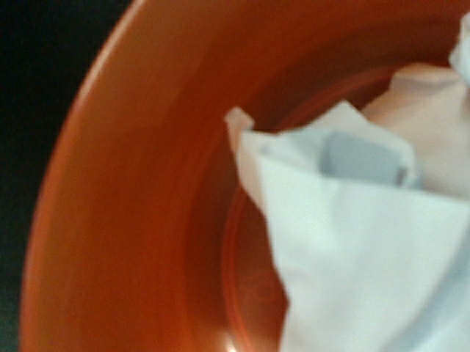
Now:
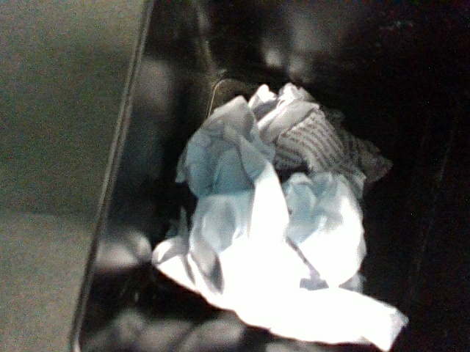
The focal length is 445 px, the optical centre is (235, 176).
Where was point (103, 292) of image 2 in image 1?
on the gripper
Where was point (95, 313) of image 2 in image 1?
on the gripper
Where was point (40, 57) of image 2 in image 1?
out of view
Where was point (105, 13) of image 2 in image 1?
out of view
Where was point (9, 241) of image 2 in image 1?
out of view
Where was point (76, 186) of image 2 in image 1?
out of view
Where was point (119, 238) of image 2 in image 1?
on the gripper
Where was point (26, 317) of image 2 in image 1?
out of view
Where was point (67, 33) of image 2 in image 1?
out of view
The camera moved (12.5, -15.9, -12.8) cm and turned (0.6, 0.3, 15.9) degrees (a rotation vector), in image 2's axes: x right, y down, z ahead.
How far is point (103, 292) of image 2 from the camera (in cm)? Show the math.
In image 1: it moves with the camera, so can't triangulate
Estimated depth ≈ 10.3 cm
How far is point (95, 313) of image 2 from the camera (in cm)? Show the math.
In image 1: it moves with the camera, so can't triangulate
Estimated depth ≈ 10.1 cm
